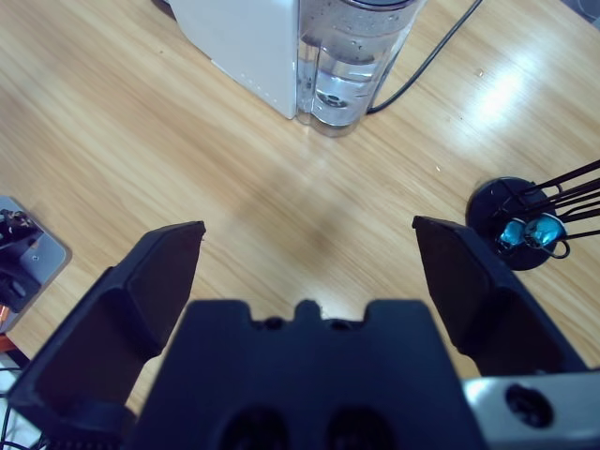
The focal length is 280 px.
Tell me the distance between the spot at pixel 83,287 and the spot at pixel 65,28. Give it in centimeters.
approx 33.2cm
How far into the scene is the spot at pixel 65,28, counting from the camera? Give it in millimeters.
Close to 338mm.
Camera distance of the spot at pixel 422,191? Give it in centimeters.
Roughly 33.1cm.
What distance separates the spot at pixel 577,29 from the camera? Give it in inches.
14.9in, roughly.
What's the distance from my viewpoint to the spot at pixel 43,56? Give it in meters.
Roughly 0.331m from the viewpoint.
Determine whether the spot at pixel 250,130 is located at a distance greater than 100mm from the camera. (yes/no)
yes
